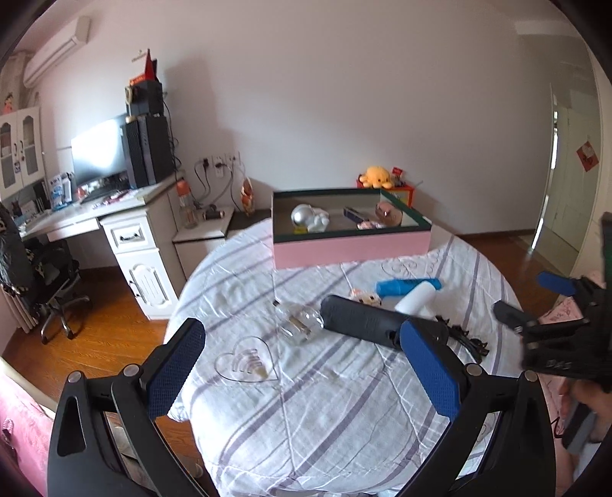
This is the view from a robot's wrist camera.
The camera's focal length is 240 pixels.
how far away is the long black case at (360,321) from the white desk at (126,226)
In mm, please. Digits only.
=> 1090
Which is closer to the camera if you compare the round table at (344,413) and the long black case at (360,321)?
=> round table
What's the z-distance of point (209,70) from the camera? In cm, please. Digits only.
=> 100.9
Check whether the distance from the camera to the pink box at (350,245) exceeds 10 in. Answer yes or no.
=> yes
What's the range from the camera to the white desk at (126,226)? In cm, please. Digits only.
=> 86.9
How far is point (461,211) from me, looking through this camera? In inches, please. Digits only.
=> 66.7
